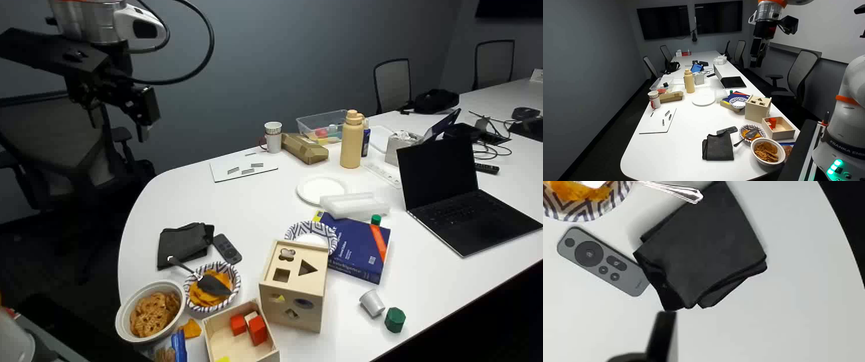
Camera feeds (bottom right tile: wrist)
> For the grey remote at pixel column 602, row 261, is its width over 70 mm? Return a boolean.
False
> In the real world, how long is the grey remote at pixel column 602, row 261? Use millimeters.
It's 141 mm long.
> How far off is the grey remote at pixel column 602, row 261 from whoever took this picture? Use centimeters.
Roughly 61.0 cm.
